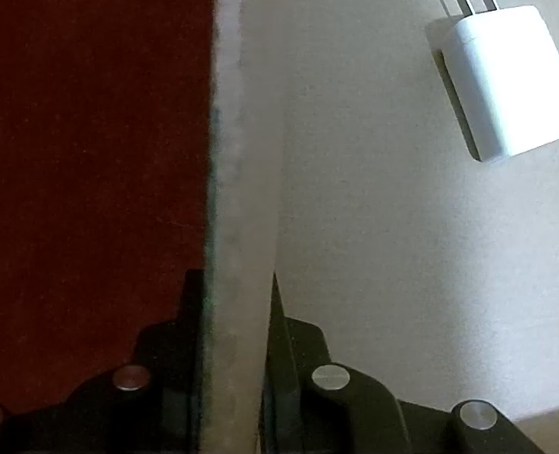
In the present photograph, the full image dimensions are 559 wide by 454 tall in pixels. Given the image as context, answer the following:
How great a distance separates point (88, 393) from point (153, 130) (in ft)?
0.334

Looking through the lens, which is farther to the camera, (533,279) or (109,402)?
(533,279)

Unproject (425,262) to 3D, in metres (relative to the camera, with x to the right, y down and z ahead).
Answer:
(0.052, 0.014, 0.166)

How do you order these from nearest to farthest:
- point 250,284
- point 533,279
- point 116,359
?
point 250,284
point 116,359
point 533,279

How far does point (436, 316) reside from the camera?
16.5cm

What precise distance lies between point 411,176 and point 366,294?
1.76 inches

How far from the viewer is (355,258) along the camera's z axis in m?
0.163

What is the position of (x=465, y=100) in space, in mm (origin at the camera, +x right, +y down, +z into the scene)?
(68, -43, 158)

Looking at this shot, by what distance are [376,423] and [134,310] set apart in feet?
0.324

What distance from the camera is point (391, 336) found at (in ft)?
0.534

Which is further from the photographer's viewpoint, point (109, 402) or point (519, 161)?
point (519, 161)

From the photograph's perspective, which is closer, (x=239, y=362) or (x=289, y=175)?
(x=239, y=362)

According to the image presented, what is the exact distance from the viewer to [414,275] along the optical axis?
16.5 cm

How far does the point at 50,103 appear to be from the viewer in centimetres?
15.3

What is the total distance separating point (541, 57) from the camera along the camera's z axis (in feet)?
0.488

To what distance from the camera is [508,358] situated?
167 mm

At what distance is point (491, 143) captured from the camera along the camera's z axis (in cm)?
15.2

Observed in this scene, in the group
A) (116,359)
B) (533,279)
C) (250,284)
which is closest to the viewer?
(250,284)

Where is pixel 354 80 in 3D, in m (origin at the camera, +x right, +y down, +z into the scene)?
(0.028, -0.053, 0.167)

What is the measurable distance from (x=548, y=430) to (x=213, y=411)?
7.04 inches

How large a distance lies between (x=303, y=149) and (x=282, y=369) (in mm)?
93

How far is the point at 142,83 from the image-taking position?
0.157 m

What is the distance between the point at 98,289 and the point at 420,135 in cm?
12.5
